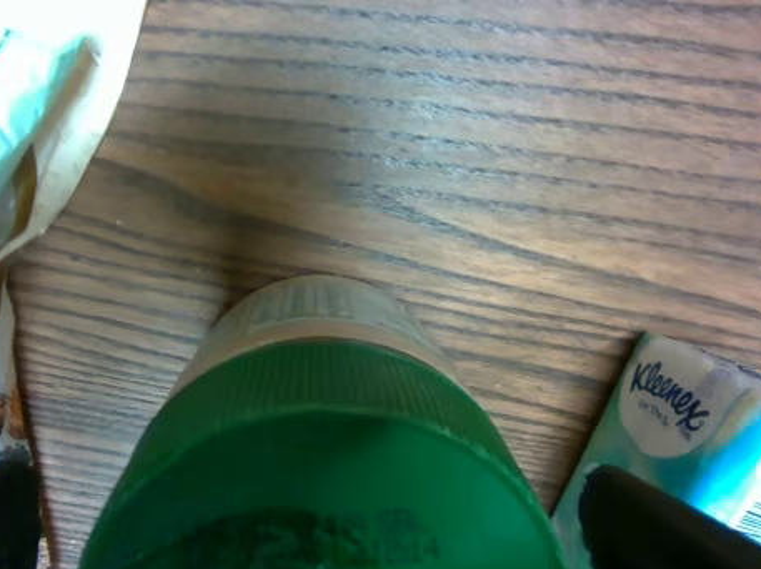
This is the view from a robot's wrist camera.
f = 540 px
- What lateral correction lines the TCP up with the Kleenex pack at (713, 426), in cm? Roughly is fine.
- right: 8 cm
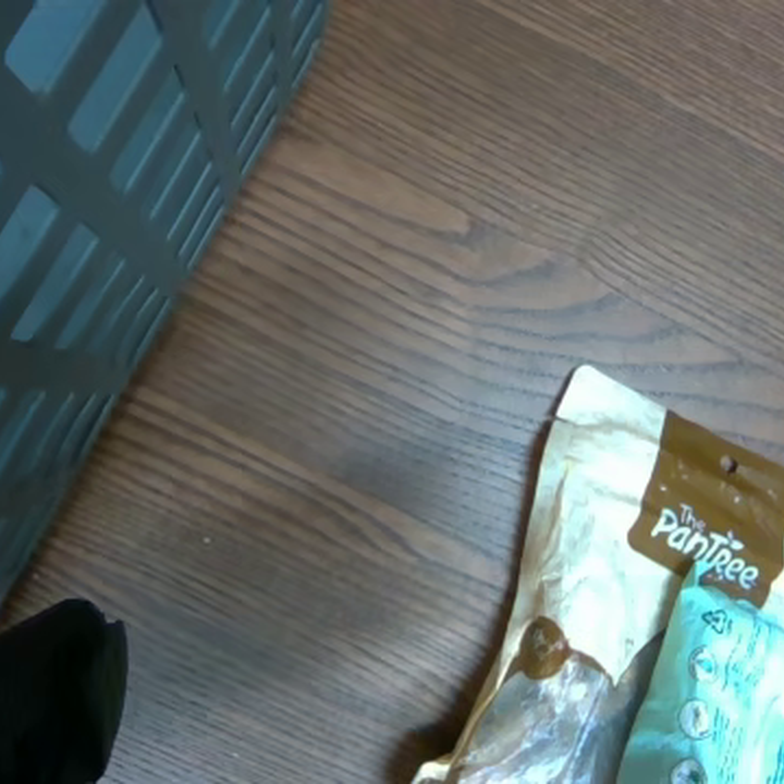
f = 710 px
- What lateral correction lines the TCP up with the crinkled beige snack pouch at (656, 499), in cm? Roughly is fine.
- right: 8 cm
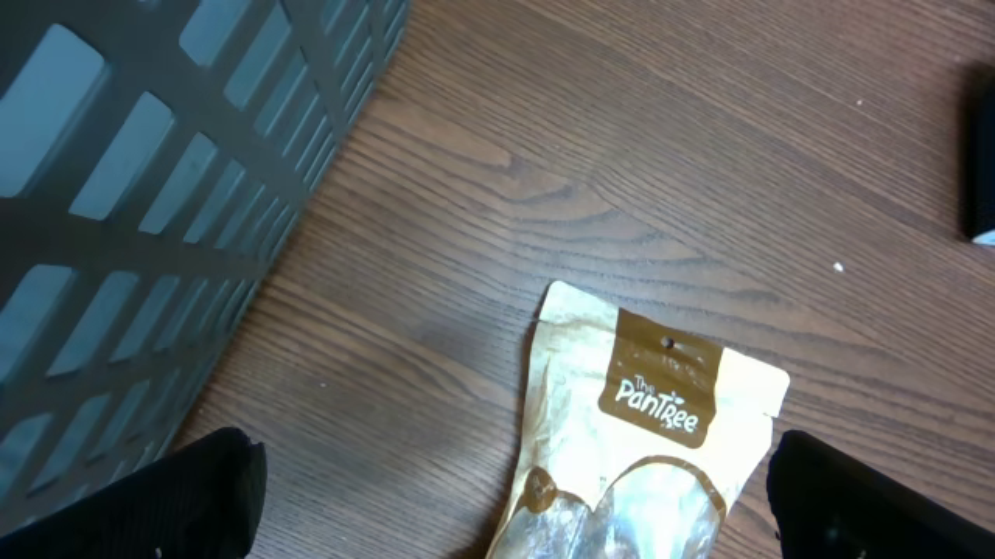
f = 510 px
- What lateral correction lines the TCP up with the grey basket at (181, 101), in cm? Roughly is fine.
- left: 7 cm
